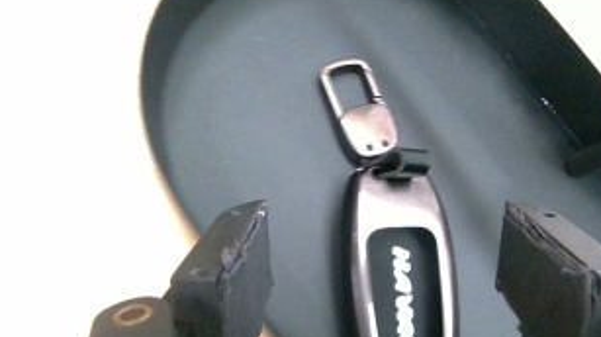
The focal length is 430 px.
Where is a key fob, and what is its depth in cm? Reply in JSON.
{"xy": [404, 294], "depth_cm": 14.6}
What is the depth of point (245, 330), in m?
0.08
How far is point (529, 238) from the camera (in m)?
0.09
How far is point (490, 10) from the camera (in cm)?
18.4
